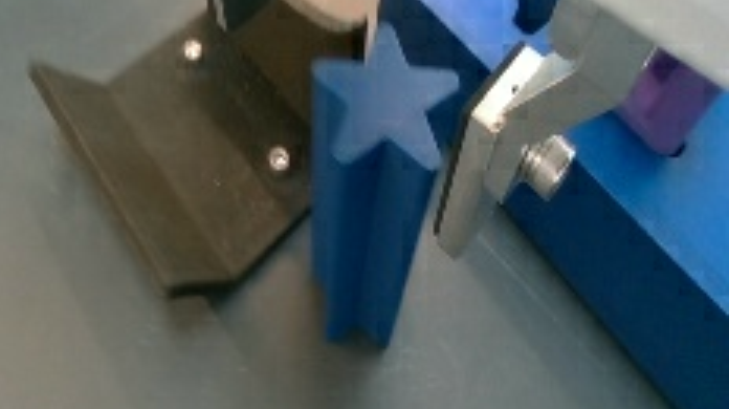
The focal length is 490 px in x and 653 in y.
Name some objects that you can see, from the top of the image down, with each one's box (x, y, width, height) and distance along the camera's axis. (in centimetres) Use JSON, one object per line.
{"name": "blue star-shaped block", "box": [314, 25, 145, 321], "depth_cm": 13.7}
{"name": "purple block", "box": [619, 50, 101, 104], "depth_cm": 18.6}

